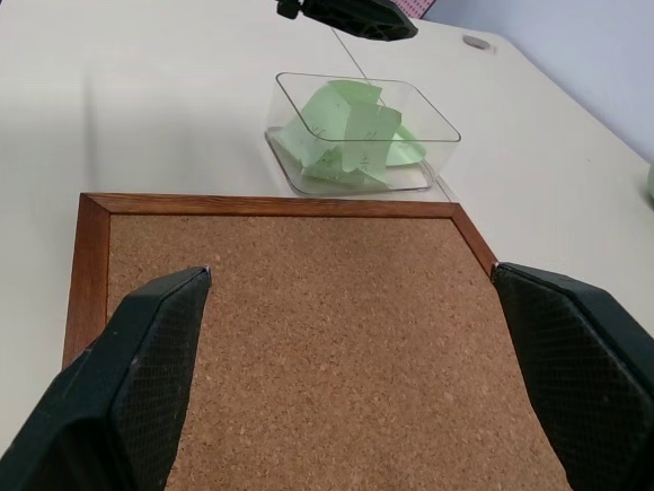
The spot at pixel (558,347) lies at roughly 8 cm from the camera.
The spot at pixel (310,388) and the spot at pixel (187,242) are 12 cm apart.
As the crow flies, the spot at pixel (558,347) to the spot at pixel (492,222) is 37 cm.
